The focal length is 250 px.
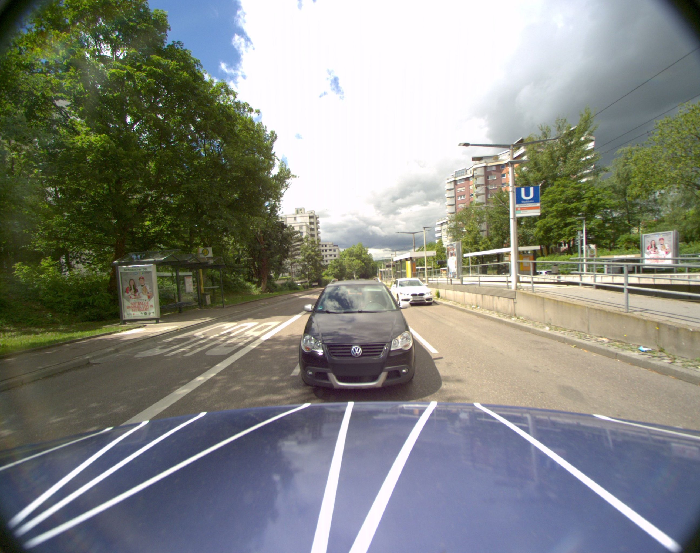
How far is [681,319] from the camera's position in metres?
4.41

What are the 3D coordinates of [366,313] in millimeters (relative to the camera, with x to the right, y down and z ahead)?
(299, 656, 4774)

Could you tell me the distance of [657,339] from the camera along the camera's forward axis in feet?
12.4

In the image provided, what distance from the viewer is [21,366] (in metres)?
5.11

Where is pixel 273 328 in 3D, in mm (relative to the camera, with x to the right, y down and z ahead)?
(-2693, 1710, 8483)

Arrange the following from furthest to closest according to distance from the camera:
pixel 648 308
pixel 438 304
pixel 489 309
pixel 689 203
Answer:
pixel 689 203, pixel 438 304, pixel 489 309, pixel 648 308

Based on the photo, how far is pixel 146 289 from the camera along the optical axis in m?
9.02

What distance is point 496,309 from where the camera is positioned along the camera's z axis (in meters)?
8.52

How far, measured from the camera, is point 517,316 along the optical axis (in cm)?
747

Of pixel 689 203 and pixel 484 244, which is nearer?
pixel 689 203

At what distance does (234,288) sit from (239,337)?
2030cm

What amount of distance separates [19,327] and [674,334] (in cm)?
1799

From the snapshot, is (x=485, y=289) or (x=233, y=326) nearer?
(x=233, y=326)

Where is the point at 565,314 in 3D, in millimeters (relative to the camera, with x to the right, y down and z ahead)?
(4952, 810, 5696)

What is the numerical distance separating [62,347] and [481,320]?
1213cm

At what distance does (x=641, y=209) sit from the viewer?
39.6m

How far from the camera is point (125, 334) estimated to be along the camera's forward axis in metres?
7.93

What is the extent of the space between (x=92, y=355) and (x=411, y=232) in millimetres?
45045

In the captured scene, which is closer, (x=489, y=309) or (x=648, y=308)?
(x=648, y=308)

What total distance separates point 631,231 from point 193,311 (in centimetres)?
5433

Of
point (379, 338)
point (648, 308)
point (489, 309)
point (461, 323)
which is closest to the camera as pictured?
point (379, 338)

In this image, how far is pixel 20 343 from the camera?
7592 millimetres

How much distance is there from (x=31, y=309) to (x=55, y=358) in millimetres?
8078
